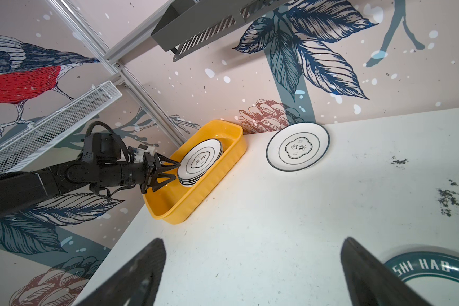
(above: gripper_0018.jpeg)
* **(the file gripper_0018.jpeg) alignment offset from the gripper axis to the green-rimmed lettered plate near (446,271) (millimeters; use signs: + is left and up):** [-254, -157]
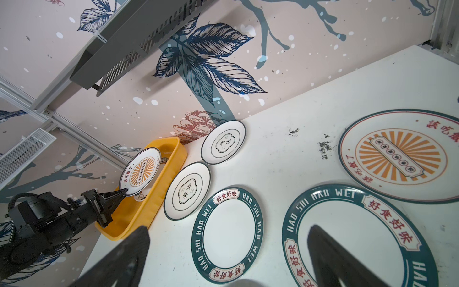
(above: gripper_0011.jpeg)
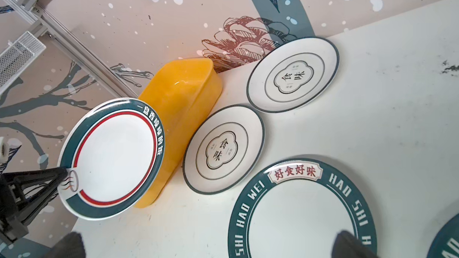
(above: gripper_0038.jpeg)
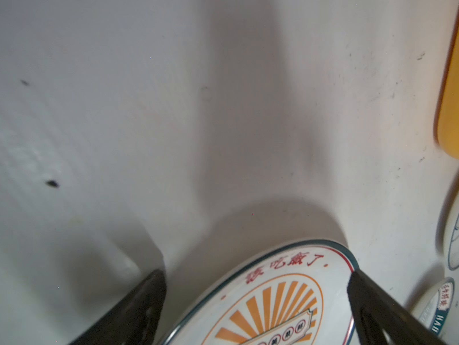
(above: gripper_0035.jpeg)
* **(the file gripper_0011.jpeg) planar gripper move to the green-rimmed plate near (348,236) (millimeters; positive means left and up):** [-190, -151]
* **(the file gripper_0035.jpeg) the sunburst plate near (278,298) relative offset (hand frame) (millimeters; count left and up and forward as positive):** [-16, -38, 15]
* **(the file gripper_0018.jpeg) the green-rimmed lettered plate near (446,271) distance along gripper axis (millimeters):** 73
